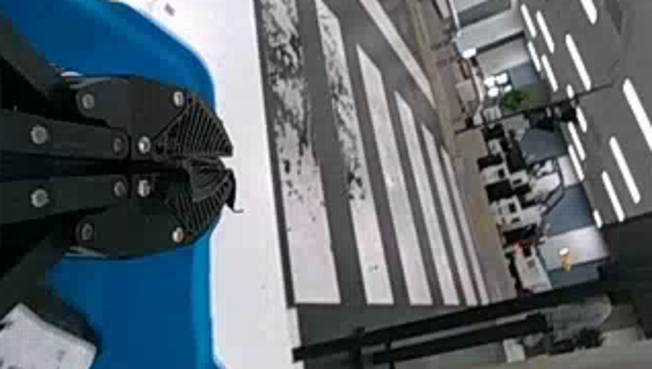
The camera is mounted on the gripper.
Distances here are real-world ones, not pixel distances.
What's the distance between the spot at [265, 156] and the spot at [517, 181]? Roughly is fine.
The spot at [265, 156] and the spot at [517, 181] are 817 cm apart.
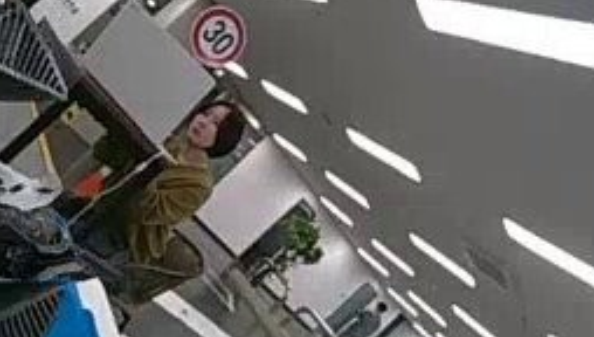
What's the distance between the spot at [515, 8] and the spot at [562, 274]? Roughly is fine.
The spot at [515, 8] and the spot at [562, 274] are 279 cm apart.
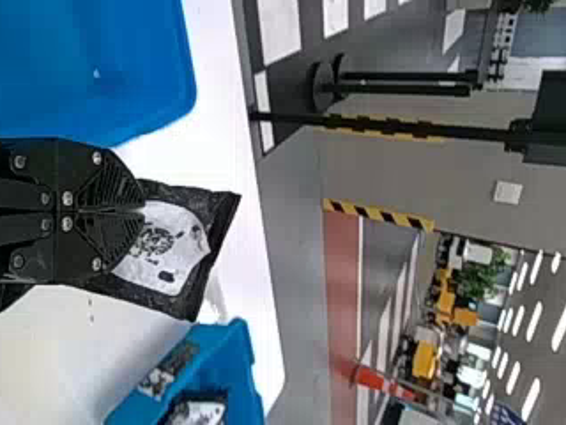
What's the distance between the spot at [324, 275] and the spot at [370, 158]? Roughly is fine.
The spot at [324, 275] and the spot at [370, 158] are 116 cm apart.
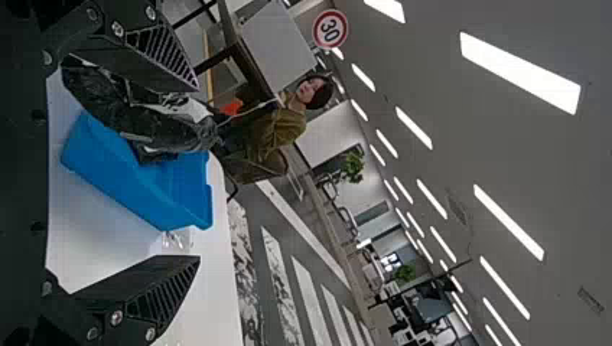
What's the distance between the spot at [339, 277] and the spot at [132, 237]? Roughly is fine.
The spot at [339, 277] and the spot at [132, 237] are 612 cm apart.
